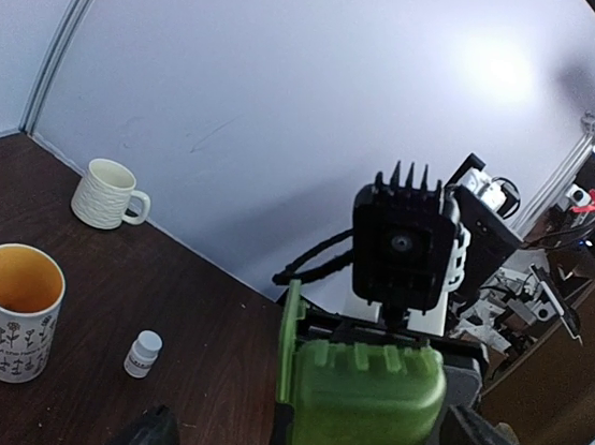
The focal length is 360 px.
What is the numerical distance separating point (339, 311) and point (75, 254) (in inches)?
22.12

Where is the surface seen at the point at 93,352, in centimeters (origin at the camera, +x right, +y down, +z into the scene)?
(-24.7, 15.3, 37.0)

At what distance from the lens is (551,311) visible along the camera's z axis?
0.715 m

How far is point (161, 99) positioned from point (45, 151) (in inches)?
10.58

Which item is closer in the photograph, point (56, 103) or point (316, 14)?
point (316, 14)

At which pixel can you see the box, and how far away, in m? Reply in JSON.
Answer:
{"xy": [362, 414], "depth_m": 0.074}

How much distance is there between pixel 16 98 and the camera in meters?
0.565

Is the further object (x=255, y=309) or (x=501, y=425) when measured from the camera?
(x=501, y=425)

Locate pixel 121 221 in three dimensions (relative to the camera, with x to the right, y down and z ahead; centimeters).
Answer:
(-32.0, -0.5, 60.8)

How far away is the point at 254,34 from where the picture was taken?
602 millimetres

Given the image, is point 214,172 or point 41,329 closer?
point 41,329

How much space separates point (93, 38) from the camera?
1.977 feet

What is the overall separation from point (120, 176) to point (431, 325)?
1.906 ft

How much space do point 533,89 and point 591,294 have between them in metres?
2.545

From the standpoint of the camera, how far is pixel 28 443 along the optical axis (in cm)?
23.0

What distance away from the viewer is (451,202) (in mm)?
110

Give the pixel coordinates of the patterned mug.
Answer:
(13,312)

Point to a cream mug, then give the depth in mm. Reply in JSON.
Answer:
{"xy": [107, 194], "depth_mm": 525}

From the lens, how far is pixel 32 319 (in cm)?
23.7

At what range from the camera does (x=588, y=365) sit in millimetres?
1829
